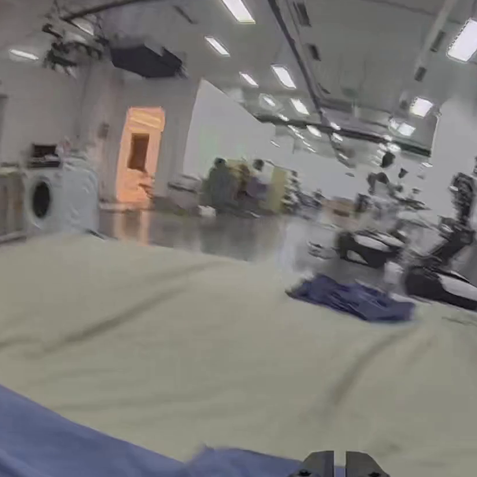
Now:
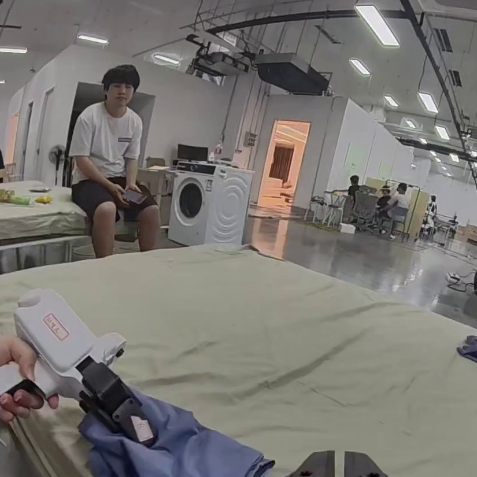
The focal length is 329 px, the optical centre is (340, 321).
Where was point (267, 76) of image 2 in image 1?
[120, 62]
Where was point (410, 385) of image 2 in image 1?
[224, 325]
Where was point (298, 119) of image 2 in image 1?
[152, 105]
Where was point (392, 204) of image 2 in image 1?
[251, 182]
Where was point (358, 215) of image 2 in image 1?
[218, 197]
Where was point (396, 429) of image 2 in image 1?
[198, 363]
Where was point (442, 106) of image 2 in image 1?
[298, 80]
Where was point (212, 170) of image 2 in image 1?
[59, 164]
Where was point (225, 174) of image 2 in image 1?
[73, 167]
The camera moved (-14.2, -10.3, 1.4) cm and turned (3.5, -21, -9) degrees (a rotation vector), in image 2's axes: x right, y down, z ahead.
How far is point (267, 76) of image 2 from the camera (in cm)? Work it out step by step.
Same point in image 1: (120, 62)
Lens distortion: too large to triangulate
Estimated depth ≈ 605.7 cm
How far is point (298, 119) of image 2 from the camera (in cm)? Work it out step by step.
Same point in image 1: (152, 105)
Lens distortion: too large to triangulate
Estimated depth ≈ 701.8 cm
